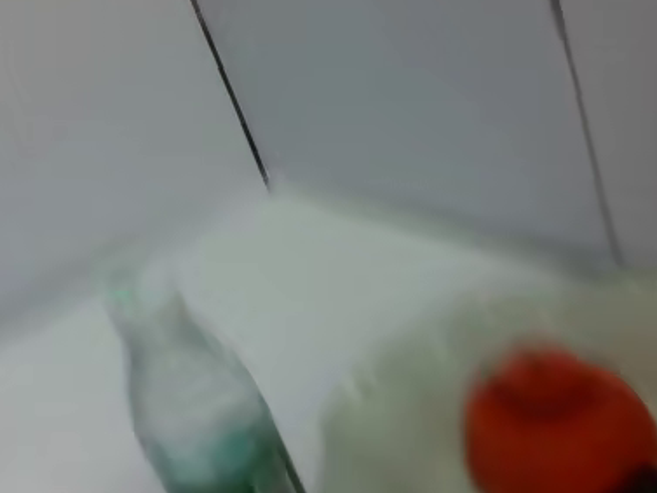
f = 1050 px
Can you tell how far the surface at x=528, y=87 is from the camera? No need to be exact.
640 mm
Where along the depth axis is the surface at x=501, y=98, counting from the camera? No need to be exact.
665 mm
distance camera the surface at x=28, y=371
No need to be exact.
789 mm
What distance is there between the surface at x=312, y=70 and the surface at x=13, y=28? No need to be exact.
244 mm
